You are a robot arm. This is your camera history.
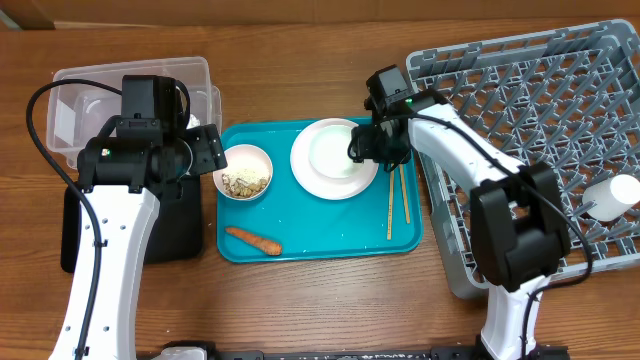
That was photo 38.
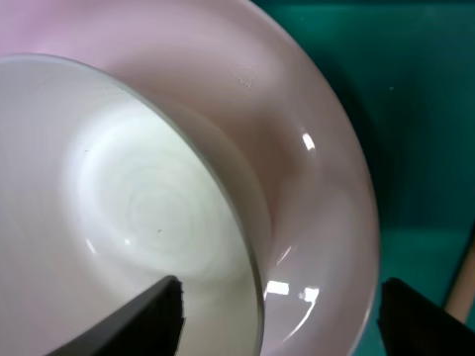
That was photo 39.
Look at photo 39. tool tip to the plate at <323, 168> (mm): 44
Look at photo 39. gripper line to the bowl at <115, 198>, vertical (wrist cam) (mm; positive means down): -7
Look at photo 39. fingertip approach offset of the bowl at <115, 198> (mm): 45
